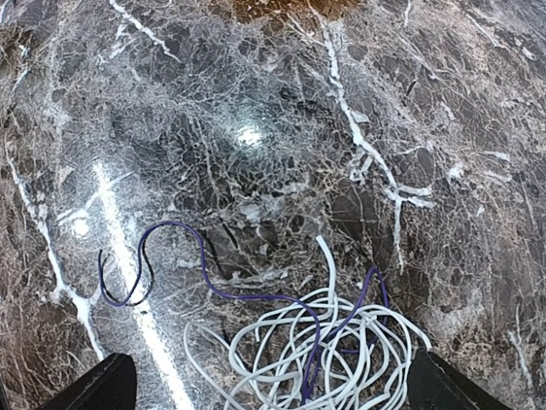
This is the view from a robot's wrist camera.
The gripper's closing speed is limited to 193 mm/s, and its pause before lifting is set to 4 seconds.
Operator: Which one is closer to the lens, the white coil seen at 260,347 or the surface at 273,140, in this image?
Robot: The white coil seen at 260,347.
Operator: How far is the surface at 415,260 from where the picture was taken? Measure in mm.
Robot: 186 mm.
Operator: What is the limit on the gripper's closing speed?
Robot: The gripper's closing speed is limited to 193 mm/s.
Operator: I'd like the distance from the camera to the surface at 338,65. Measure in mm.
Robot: 227 mm.
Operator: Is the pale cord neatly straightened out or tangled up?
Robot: It is tangled up in a loose bundle of loops.
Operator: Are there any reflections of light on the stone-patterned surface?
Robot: Yes, bright glare spots and a streak.
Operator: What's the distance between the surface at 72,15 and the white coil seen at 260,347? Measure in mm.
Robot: 374 mm.
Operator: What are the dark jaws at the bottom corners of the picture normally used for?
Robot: They are normally used for gripping and picking up objects.
